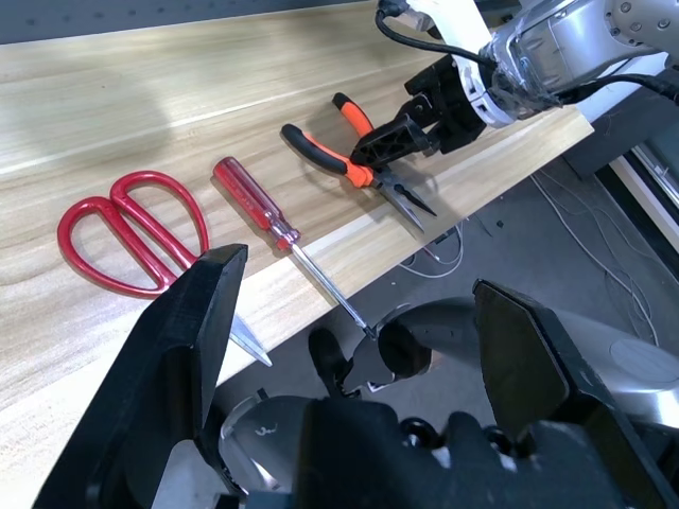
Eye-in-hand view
**Need the closer of the spot at pixel (518, 142) and the spot at pixel (372, 186) to the camera.**
The spot at pixel (372, 186)

**How much further from the lens than the spot at pixel (140, 216) is the spot at pixel (237, 97)?**
Approx. 0.10 metres

**What's the camera depth reading for the spot at pixel (146, 352)?**
Approx. 0.07 metres

**Along the viewing direction, how far away is the spot at pixel (623, 469)?**
Approx. 0.07 metres

**What's the depth to the spot at pixel (499, 235)?**
Approx. 1.42 metres

